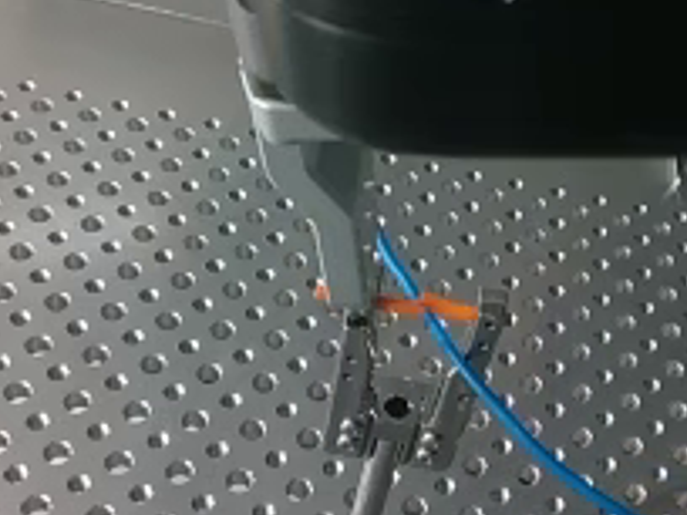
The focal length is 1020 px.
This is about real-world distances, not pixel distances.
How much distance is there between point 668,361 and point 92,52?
0.293m

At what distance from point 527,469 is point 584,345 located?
6.5cm

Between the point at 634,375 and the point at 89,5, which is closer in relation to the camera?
the point at 634,375

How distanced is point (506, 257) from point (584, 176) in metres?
0.069

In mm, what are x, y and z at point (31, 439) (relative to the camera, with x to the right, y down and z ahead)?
(-102, 60, 359)

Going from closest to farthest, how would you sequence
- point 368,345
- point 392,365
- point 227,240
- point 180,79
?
point 368,345
point 392,365
point 227,240
point 180,79

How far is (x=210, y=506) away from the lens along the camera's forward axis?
35.4 cm

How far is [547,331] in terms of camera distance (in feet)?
1.349

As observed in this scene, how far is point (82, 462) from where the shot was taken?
356 mm

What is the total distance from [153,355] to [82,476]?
0.168ft

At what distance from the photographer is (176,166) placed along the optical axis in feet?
1.477

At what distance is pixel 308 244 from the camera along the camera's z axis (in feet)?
1.399

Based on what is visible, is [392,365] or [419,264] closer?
[392,365]

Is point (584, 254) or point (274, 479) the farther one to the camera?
point (584, 254)

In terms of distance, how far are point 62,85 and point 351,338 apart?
301 millimetres

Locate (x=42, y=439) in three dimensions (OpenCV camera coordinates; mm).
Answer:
(-99, 60, 360)

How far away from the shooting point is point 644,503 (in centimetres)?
36.5

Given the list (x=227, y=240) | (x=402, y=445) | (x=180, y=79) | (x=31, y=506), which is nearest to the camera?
(x=402, y=445)

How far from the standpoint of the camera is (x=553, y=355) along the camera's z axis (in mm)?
404

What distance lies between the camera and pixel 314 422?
0.373m

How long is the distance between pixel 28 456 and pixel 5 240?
95mm

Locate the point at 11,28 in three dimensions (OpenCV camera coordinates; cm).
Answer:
(-15.0, -10.5, 49.0)

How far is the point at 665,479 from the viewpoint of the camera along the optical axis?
37.4 centimetres
